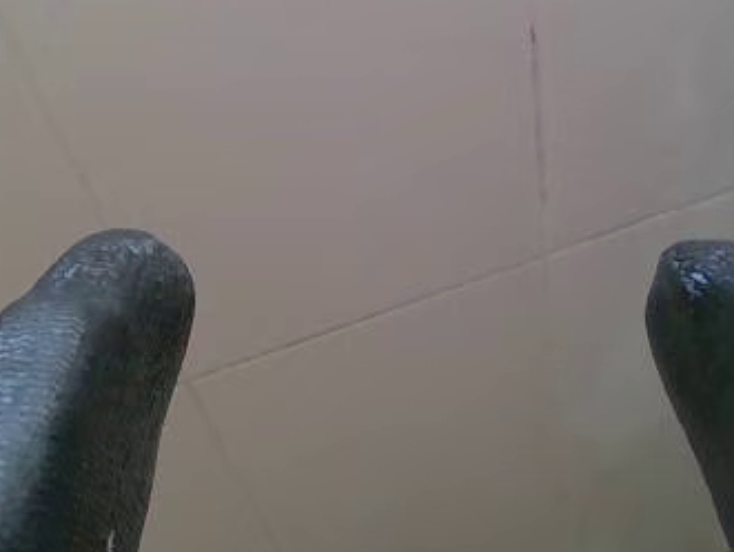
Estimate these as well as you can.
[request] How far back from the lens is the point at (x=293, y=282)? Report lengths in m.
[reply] 0.424m
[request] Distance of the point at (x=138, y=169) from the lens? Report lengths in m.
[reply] 0.355m
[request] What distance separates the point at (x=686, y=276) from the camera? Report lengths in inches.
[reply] 3.7in
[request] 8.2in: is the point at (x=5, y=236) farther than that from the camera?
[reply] yes
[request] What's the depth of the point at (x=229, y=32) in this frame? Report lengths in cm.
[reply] 32.4cm
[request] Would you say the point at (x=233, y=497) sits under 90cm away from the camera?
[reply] yes
